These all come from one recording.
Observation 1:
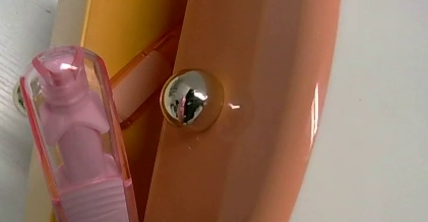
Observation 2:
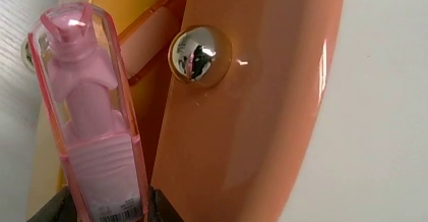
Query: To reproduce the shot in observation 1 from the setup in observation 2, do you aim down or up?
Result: up
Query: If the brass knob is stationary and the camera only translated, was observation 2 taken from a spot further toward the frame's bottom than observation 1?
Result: yes
